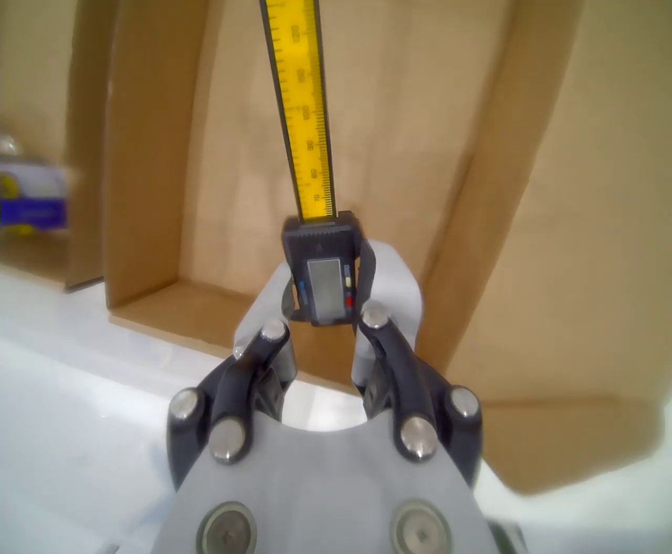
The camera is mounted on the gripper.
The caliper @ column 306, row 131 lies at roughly 8 cm from the camera.
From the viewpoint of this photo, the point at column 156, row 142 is 16 cm away.
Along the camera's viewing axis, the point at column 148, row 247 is 18 cm out.
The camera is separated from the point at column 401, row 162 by 17 cm.
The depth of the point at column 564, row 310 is 14 cm.
